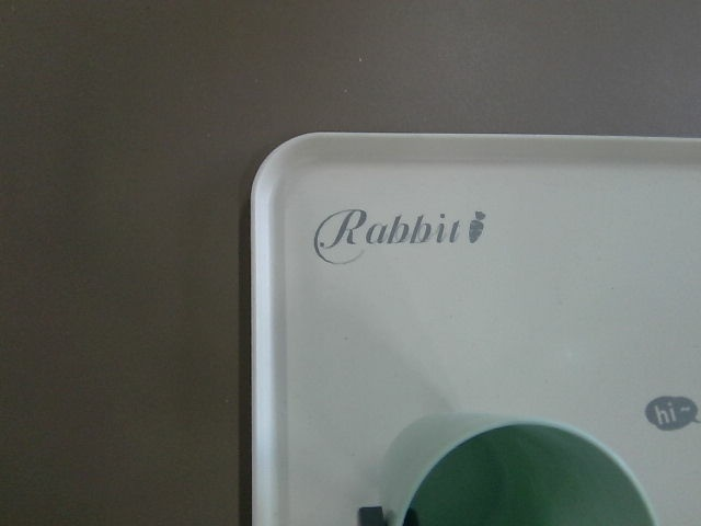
Of the point at (506, 169) and the point at (23, 504), nearest the camera position is the point at (23, 504).
The range from the camera to the point at (188, 235) is 9.5 inches.
The distance from the camera to the point at (10, 212) comes out to 9.2 inches.
Seen from the camera, the point at (388, 469) lies at a depth of 8.9 inches.
Seen from the camera, the point at (144, 258) lies at a depth of 9.4 inches.
The straight-line distance between the point at (23, 504) and the point at (180, 259) is 4.7 inches.
